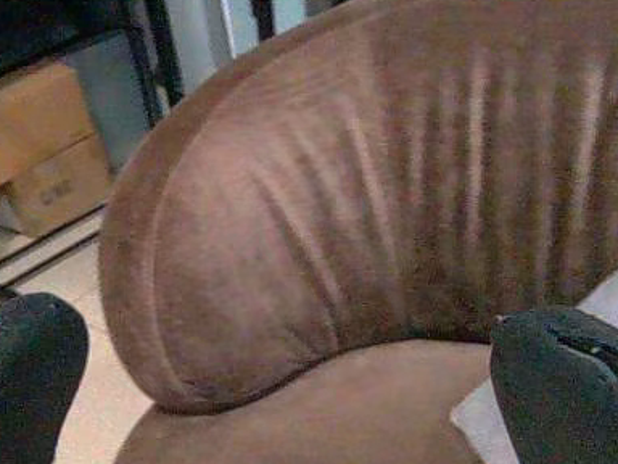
Prompt: Point [515, 49] from point [385, 419], distance, in meters? No need to be exact.
Response: 0.37 metres.

Prompt: Work out how far point [176, 195] is from the camera's viewpoint. (in meters) No need to be exact.
Response: 0.62 metres.

Prompt: What's the camera's distance to point [261, 405], in meters? No need to be exact.
Response: 0.67 metres.

Prompt: Need depth of point [377, 52] from the camera. (in meters) No need to be exact.
Response: 0.69 metres.

